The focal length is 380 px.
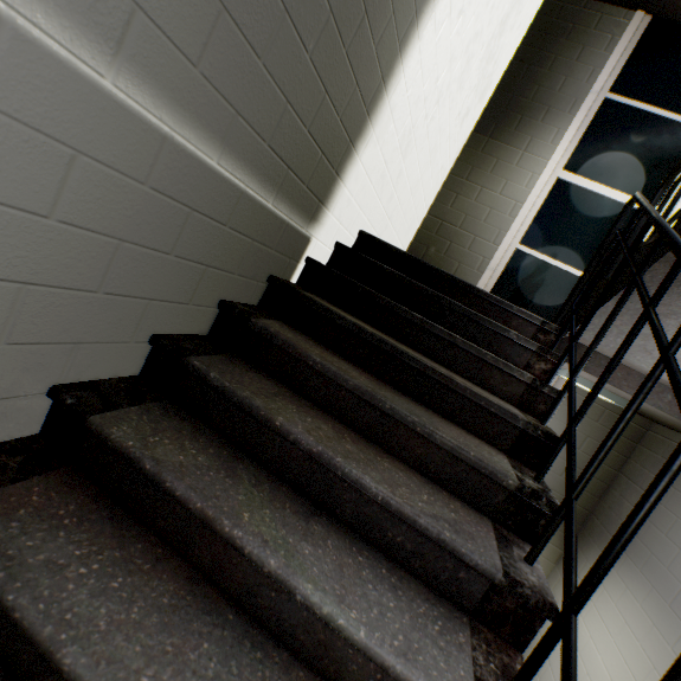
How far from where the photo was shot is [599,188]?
4.02m

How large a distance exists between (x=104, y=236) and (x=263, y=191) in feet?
2.21

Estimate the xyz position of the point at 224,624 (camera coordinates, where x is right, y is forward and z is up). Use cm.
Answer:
(-28, 90, -67)

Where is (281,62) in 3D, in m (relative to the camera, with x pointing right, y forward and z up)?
(-0.20, 1.23, 0.92)

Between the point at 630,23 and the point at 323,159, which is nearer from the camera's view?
the point at 323,159

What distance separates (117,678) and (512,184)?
15.4 feet

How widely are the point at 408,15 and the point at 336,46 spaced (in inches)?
24.7

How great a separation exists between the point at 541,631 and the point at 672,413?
2.61 m

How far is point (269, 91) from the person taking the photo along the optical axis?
1.26 meters

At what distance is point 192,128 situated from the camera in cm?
107

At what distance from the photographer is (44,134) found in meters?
0.77

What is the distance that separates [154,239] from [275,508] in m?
0.89

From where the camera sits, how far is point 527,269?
4.24m

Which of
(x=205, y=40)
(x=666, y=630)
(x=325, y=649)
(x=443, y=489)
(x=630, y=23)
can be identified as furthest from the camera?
(x=630, y=23)

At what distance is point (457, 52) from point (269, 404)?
9.07 feet

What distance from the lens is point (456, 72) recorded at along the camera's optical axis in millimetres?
2788

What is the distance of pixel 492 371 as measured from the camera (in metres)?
1.93

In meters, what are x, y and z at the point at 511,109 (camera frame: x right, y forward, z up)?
(1.85, 4.10, 2.51)

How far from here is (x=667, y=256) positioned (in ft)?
5.33

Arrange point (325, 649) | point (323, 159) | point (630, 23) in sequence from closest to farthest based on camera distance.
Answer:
point (325, 649), point (323, 159), point (630, 23)

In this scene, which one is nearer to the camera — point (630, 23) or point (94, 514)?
point (94, 514)

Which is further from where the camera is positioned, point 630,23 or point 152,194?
point 630,23

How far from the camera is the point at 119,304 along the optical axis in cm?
117
